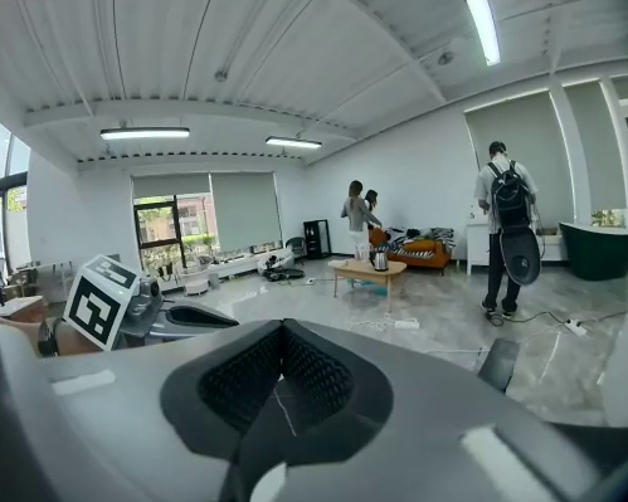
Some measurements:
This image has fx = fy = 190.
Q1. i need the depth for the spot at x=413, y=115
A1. 9.1ft

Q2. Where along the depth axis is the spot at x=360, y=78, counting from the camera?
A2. 6.3ft

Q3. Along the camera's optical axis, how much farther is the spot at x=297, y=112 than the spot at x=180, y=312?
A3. 7.9ft

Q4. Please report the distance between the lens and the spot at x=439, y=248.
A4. 8.8ft

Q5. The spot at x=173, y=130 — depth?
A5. 5.7ft

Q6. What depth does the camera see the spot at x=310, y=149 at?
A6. 14.7ft

